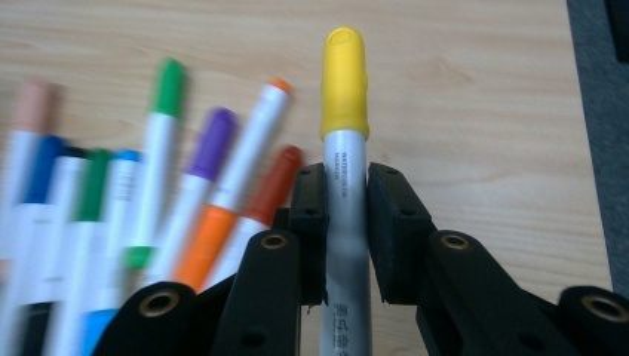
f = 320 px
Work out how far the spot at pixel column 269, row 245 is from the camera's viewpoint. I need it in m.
0.074 metres
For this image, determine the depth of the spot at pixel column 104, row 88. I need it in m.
0.228 metres
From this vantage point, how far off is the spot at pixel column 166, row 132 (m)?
0.193 metres
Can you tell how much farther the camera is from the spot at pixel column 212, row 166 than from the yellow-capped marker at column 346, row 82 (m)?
0.064 metres
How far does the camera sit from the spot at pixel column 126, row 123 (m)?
0.213 metres
